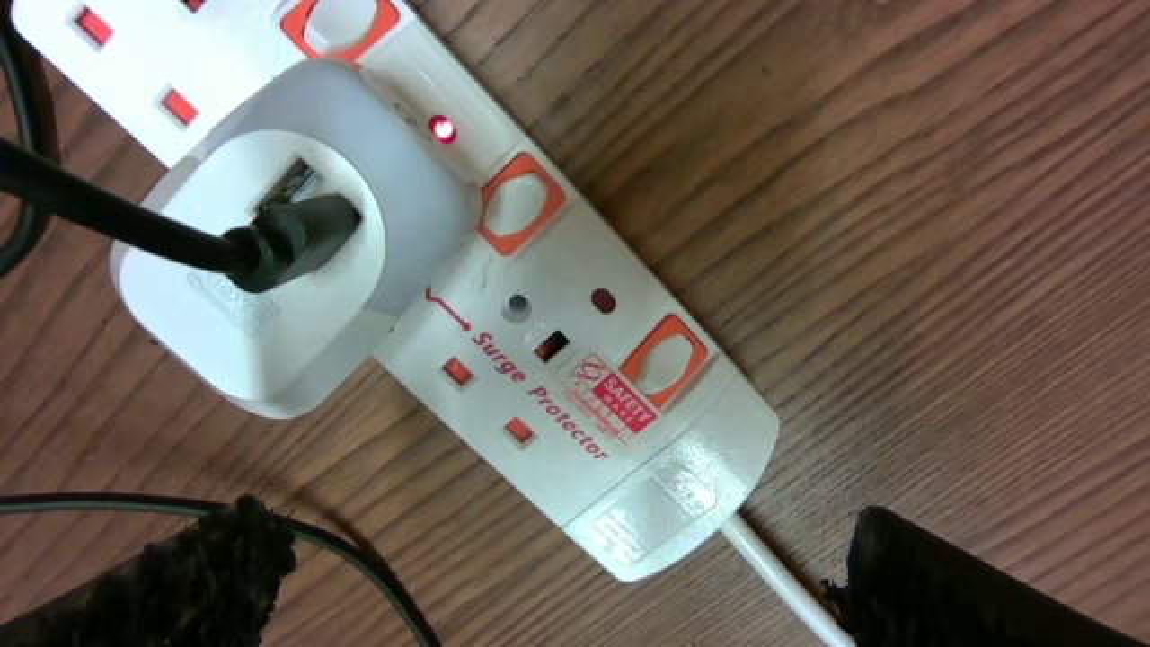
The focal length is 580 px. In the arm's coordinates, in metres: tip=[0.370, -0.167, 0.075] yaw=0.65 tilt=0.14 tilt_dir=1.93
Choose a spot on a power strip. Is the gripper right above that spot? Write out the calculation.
Power strip: at (548, 349)
Where the gripper would land: (562, 394)
Gap right in the image ≈ -0.003 m
Gap up in the image ≈ 0.012 m
Image right, in the arm's axes = (cos(yaw), sin(yaw)) = (cos(0.65), sin(0.65)) = (0.796, 0.605)
Image up, in the arm's axes = (-sin(yaw), cos(yaw)) = (-0.605, 0.796)
Move = gap right × image right + gap up × image up = -0.003 × (0.796, 0.605) + 0.012 × (-0.605, 0.796) = (-0.010, 0.008) m
New position = tip + move = (0.370, -0.167) + (-0.010, 0.008) = (0.360, -0.159) m
Length of the move = √((-0.010)² + 0.008²) = 0.013 m
Lined up (within 0.02 m)? 0.013 < 0.02, so yes
